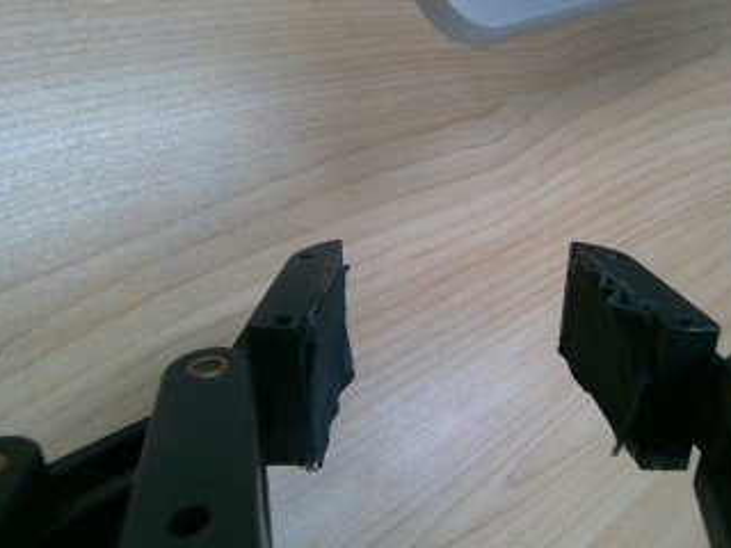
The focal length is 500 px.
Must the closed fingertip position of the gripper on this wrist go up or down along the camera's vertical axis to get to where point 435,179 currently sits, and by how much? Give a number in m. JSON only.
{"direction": "up", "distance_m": 0.034}

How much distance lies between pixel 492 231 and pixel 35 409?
0.458 feet

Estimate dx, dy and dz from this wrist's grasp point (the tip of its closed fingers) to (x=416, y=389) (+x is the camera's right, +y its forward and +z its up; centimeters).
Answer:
(-0.2, 4.9, -3.5)

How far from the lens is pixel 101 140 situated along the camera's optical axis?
0.124 meters

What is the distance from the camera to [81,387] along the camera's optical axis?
0.396 feet

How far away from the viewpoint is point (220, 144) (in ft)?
0.444

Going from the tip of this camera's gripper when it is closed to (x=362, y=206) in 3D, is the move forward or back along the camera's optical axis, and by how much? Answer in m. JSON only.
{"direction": "forward", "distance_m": 0.042}

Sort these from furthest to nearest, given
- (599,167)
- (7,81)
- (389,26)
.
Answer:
(599,167), (389,26), (7,81)

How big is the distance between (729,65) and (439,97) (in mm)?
194

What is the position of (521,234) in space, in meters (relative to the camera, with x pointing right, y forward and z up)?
(0.058, 0.180, 0.015)

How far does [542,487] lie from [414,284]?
0.095 meters

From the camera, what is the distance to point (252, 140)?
5.47 inches

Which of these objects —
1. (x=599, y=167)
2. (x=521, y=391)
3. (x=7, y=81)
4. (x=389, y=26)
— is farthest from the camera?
(x=599, y=167)

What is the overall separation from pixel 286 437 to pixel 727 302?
255 millimetres

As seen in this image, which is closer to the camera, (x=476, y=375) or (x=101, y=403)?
(x=101, y=403)

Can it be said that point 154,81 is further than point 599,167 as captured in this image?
No

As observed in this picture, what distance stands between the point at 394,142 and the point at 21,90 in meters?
0.095

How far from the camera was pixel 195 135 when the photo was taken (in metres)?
0.133

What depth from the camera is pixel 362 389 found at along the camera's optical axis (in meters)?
0.151

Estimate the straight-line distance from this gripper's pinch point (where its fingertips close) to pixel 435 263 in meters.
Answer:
0.054

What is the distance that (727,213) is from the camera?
0.792ft

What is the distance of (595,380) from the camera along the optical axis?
0.292ft

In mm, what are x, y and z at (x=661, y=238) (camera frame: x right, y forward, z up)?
(136, 216, 16)

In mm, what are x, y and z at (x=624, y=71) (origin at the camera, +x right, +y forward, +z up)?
(114, 209, 89)

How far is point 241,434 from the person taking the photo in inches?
2.39

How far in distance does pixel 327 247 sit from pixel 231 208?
0.043 metres

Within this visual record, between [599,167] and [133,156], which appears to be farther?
[599,167]
